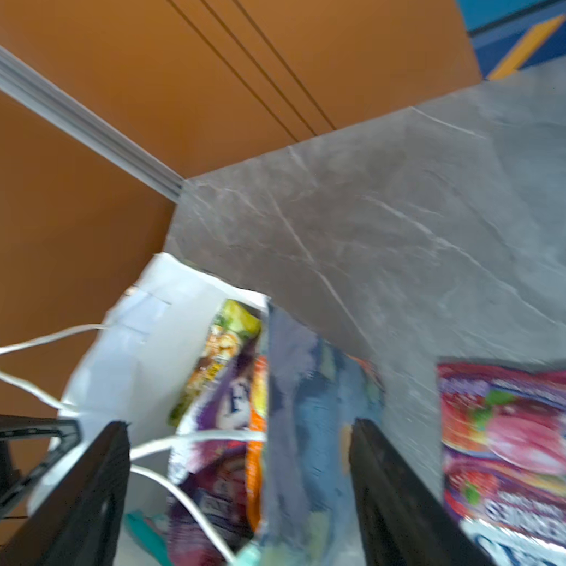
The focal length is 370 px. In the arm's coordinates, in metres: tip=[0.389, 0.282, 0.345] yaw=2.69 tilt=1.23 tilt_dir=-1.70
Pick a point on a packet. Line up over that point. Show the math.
Packet: at (542, 435)
Going straight down, the gripper lands at: (501, 491)
Offset right in the picture ≈ 0.040 m
Offset up in the picture ≈ 0.029 m
Picture right, in the arm's axes = (cos(yaw), sin(yaw)) = (cos(2.69), sin(2.69)) = (-0.900, 0.436)
Picture up, in the arm's axes = (-sin(yaw), cos(yaw)) = (-0.436, -0.900)
Move = offset right × picture right + offset up × picture up = 0.040 × (-0.900, 0.436) + 0.029 × (-0.436, -0.900) = (-0.049, -0.009) m
Target = tip + move = (0.389, 0.282) + (-0.049, -0.009) = (0.340, 0.273) m
Distance to move = √((-0.049)² + (-0.009)²) = 0.050 m
Lined up already (within 0.02 m)? 0.050 ≥ 0.02, so no
